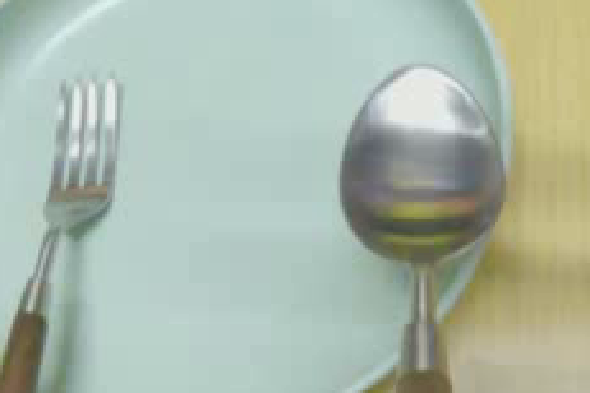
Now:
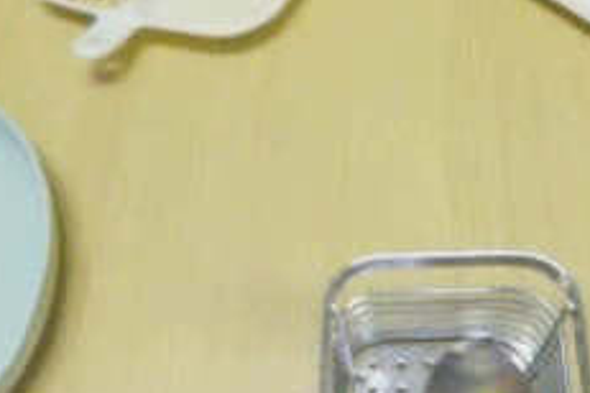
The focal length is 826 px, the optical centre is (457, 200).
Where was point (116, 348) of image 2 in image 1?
[576, 237]
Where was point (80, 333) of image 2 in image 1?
[522, 217]
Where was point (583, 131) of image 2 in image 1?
out of view
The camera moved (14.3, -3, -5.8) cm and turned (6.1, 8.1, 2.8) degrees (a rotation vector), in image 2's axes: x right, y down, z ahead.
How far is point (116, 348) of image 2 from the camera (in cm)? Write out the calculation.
In image 1: (576, 237)
Lens distortion: too large to triangulate
Depth by eye: about 31.6 cm
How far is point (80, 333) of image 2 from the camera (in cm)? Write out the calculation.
In image 1: (522, 217)
Lens distortion: too large to triangulate
Depth by eye: about 31.8 cm
